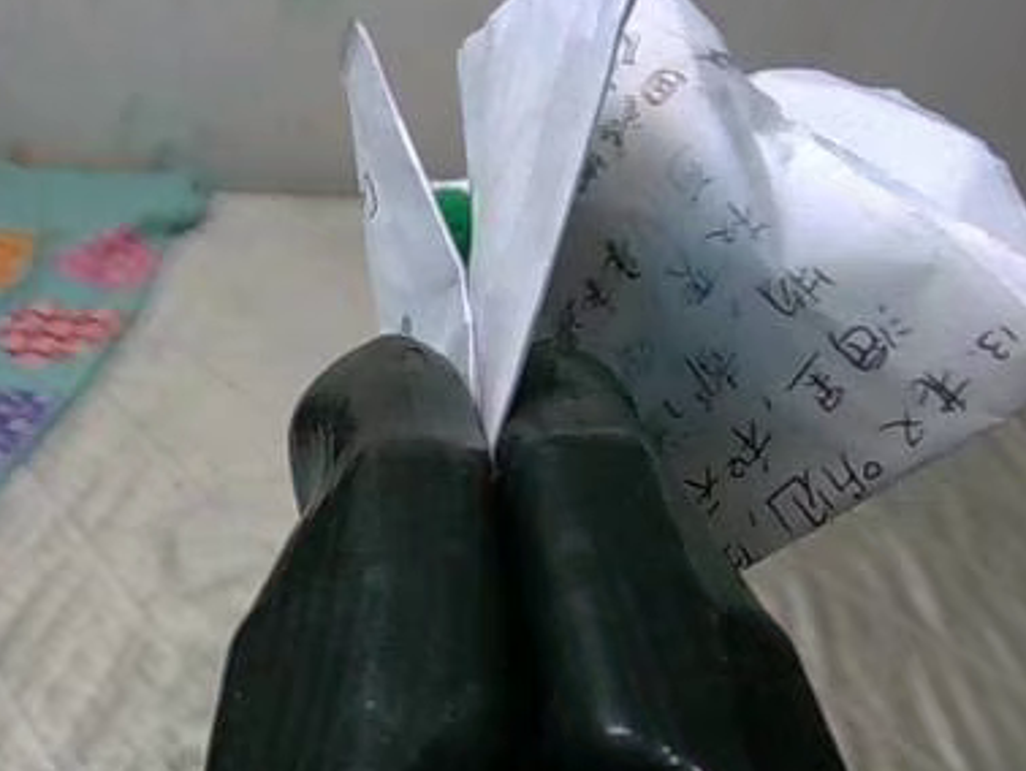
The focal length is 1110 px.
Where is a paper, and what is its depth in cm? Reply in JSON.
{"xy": [818, 286], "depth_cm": 10.2}
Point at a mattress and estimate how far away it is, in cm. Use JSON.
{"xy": [1021, 625], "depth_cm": 66.7}
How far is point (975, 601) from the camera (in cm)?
68.7
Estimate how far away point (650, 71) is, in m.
0.114
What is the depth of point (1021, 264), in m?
0.094
